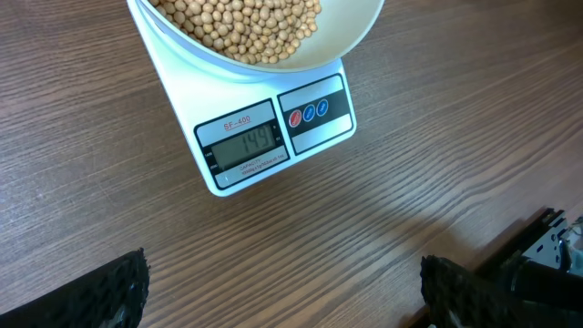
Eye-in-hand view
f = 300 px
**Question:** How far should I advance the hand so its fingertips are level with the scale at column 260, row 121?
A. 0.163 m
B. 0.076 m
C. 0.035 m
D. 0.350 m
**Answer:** A

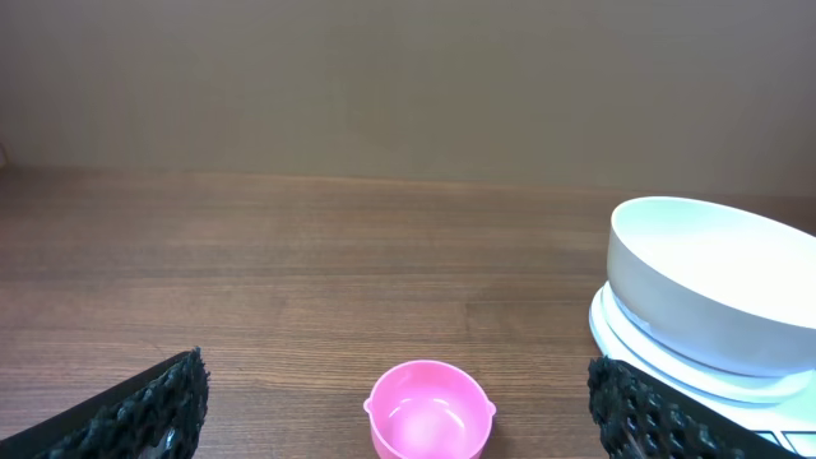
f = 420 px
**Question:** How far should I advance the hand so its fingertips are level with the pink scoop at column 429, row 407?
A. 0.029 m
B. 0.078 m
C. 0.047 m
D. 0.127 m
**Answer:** D

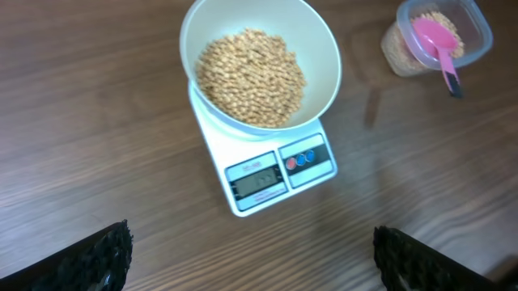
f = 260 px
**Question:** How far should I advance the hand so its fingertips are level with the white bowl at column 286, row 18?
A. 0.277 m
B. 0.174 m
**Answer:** A

